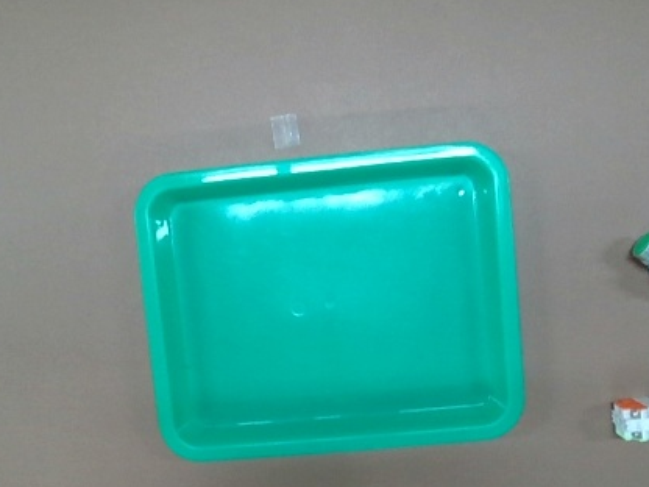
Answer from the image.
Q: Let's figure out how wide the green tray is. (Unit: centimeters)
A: 33.0 cm
